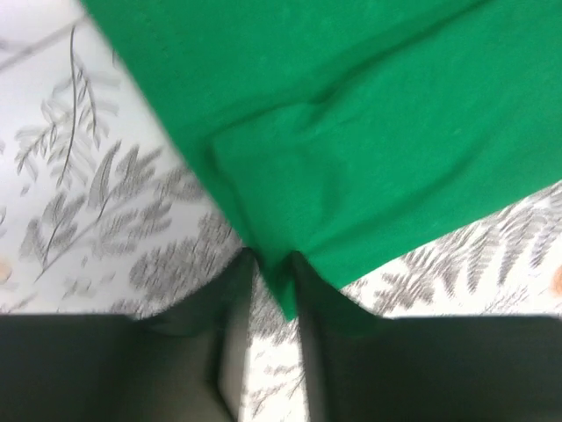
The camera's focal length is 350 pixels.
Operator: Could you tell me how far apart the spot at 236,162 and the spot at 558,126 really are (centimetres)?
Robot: ~13.9 centimetres
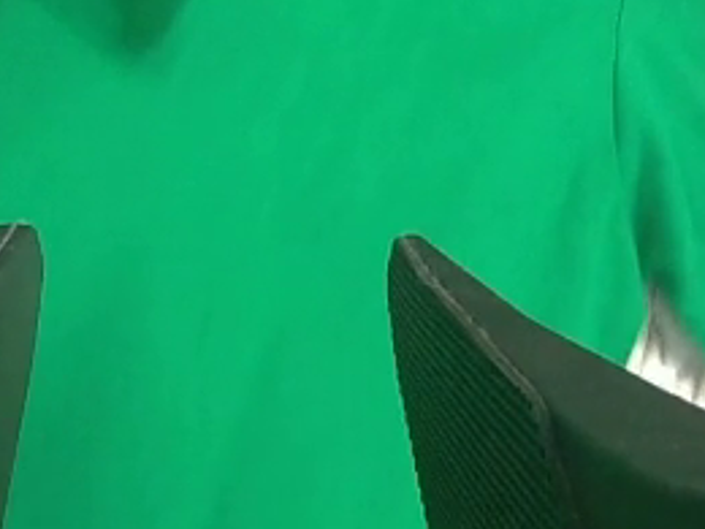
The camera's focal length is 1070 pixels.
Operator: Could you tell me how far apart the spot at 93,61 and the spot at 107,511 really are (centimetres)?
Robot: ~10.2 centimetres
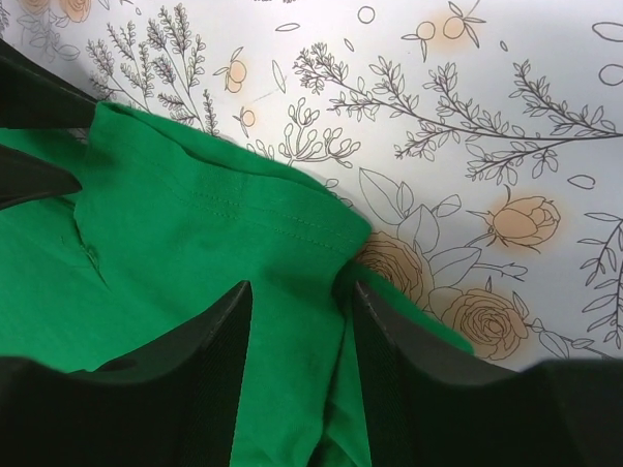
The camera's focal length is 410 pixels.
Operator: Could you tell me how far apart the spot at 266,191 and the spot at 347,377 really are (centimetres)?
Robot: ~8.6 centimetres
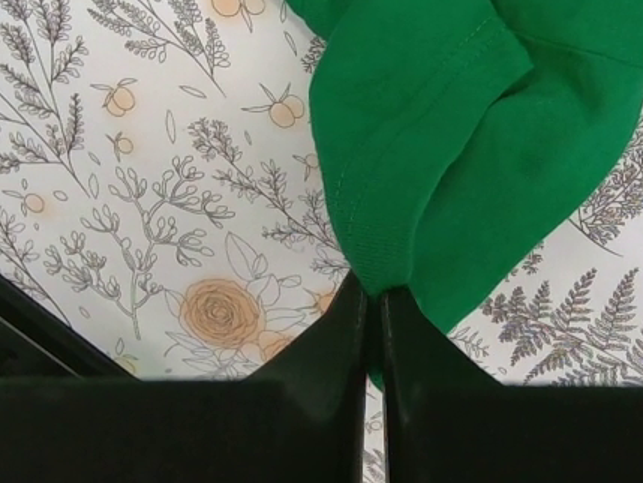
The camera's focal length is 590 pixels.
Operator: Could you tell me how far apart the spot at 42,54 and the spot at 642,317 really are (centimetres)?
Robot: ~27.8 centimetres
